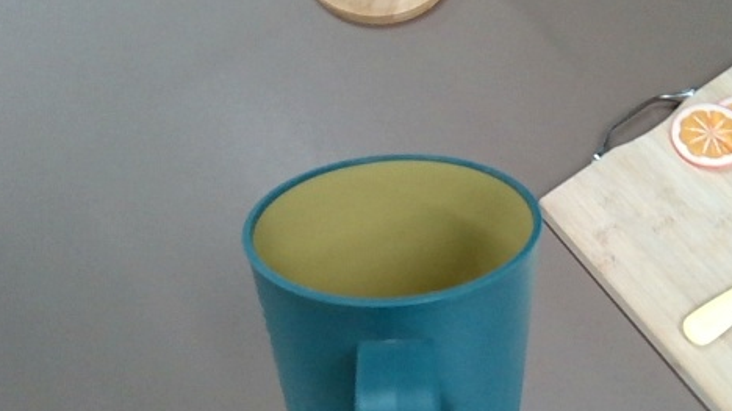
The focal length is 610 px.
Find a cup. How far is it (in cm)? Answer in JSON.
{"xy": [394, 261], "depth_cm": 20.3}
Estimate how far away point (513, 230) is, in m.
0.178
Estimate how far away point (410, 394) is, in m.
0.126
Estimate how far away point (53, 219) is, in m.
0.464
